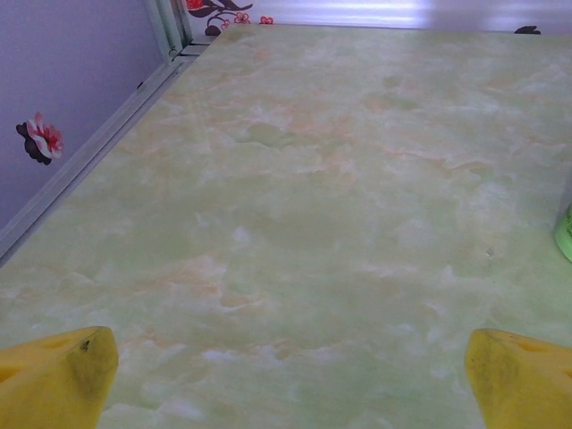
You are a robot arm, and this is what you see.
camera depth of pixel [58, 280]: 19.8 cm
estimated depth of pixel [124, 357]: 16.5 cm
farther from viewpoint pixel [83, 381] vs pixel [276, 294]: Pixel [276, 294]
camera range to pixel [548, 366]: 6.9 cm
estimated depth of pixel [333, 352]: 16.0 cm
depth of pixel [248, 214]: 22.1 cm
point-to-point distance pixel [333, 352]–pixel [548, 366]: 10.1 cm
